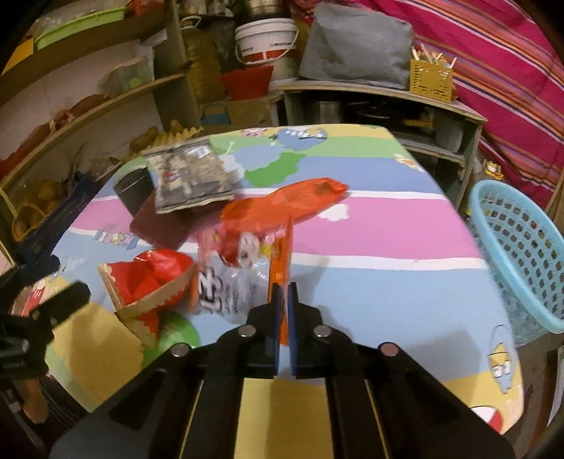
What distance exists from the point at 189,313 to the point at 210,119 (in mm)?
835

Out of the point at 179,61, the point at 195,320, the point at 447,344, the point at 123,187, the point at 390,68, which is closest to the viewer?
the point at 447,344

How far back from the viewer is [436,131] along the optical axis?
0.630 meters

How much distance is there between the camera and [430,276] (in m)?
0.151

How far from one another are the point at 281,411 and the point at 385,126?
87.5 centimetres

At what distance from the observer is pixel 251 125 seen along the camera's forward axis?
0.715 meters

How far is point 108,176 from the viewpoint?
1.695ft

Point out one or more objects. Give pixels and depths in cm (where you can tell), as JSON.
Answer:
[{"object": "orange bag", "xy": [282, 208], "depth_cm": 23.8}, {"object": "table", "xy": [370, 219], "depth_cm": 21.1}, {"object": "light blue mesh basket", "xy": [522, 254]}, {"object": "grey printed packet", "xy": [190, 180], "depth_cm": 22.1}, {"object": "clear plastic wrapper", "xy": [233, 279]}, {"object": "red crumpled packet", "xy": [152, 279], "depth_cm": 15.2}]

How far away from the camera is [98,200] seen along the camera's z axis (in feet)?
1.217

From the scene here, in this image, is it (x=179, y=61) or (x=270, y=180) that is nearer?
(x=270, y=180)

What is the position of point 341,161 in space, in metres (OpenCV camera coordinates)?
(0.089, -0.106, 0.309)

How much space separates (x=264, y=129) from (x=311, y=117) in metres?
0.502

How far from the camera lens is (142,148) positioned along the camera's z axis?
71.1 cm

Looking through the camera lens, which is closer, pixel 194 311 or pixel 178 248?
pixel 194 311

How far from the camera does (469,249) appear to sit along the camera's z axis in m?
0.160

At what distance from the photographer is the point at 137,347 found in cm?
13.7

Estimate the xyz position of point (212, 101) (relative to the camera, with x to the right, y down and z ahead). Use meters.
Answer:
(-0.323, -0.597, 0.829)

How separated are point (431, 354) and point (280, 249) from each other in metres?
0.132
